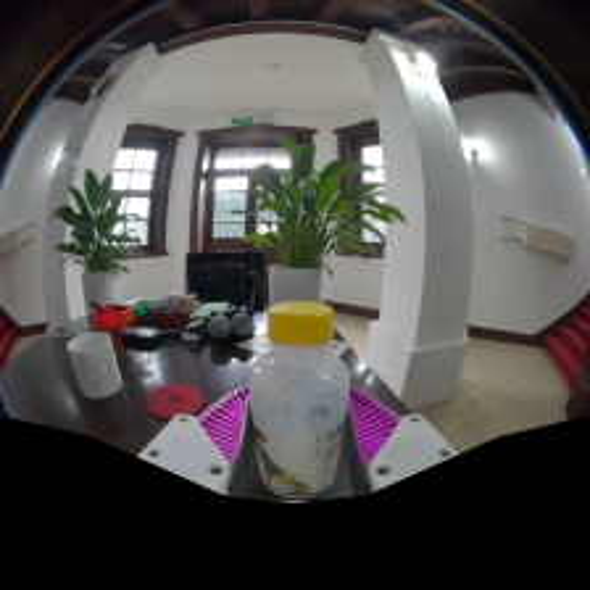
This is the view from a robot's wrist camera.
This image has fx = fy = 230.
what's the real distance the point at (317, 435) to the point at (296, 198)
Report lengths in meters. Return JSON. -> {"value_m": 0.652}
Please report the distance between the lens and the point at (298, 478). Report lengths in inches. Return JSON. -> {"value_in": 4.2}
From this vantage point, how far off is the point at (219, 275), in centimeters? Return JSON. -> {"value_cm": 103.9}
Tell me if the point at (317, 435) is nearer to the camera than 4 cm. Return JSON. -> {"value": false}
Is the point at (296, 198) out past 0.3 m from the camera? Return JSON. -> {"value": true}
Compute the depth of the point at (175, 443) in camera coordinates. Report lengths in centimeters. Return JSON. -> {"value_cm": 6.9}
